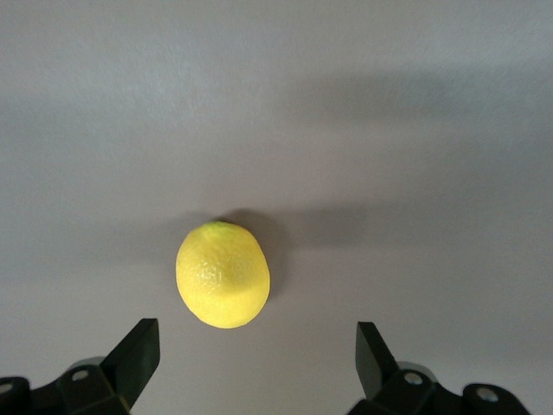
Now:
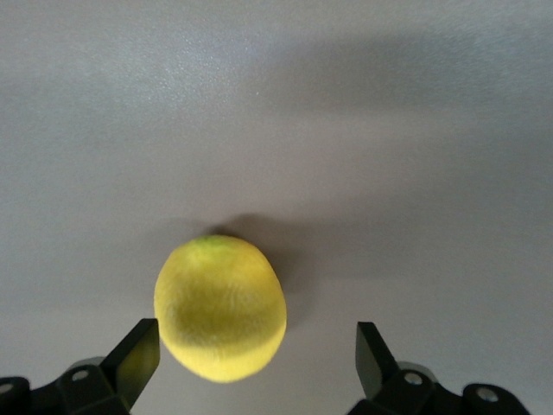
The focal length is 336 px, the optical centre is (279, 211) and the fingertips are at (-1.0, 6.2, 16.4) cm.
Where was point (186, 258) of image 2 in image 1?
[200, 235]
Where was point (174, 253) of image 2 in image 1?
[191, 233]
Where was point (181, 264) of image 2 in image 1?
[197, 239]
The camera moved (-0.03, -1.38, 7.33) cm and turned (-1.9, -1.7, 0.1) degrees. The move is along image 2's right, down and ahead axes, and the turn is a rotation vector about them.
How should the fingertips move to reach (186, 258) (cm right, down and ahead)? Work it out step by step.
In image 1: (200, 235)
Lens distortion: small
Without the rotation = (200, 235) rotated by (1.9, 1.7, -0.1) degrees = (211, 224)
Parallax in y = 224 − 258 = -34 px
Pixels from centre = 224 − 211 = 13 px
Depth = (focal length × move down − pixels from centre × move ahead) ÷ parallax = (336 × (-1.38) − 13 × 7.33) ÷ (-34) = (-463.68 − 95.29) ÷ (-34) = -558.97 ÷ (-34) = 16.4 cm
Right of the camera = (x − centre x) × depth ÷ focal length = (186 − 279) × 16.4 ÷ 336 = -4.5 cm
Down from the camera = (y − centre y) × depth ÷ focal length = (258 − 211) × 16.4 ÷ 336 = 2.3 cm
From the fingertips = (right, down, depth) − fingertips = (-4.5, 2.3, 16.4) − (-1.0, 6.2, 16.4) = (-3.5, -3.9, 0.0) cm
Would closing now pinch that exact spot? no
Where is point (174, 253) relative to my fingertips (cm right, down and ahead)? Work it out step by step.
In image 1: (191, 233)
Lens distortion: small
Without the rotation = (191, 233) rotated by (1.9, 1.7, -0.1) degrees = (202, 222)
Parallax in y = 222 − 253 = -31 px
Pixels from centre = 222 − 211 = 11 px
Depth = (focal length × move down − pixels from centre × move ahead) ÷ parallax = (336 × (-1.38) − 11 × 7.33) ÷ (-31) = (-463.68 − 80.63) ÷ (-31) = -544.31 ÷ (-31) = 17.6 cm
Right of the camera = (x − centre x) × depth ÷ focal length = (174 − 279) × 17.6 ÷ 336 = -5.5 cm
Down from the camera = (y − centre y) × depth ÷ focal length = (253 − 211) × 17.6 ÷ 336 = 2.2 cm
From the fingertips = (right, down, depth) − fingertips = (-5.5, 2.2, 17.6) − (-1.0, 6.2, 16.4) = (-4.5, -4.0, 1.2) cm
Would closing now pinch that exact spot? no
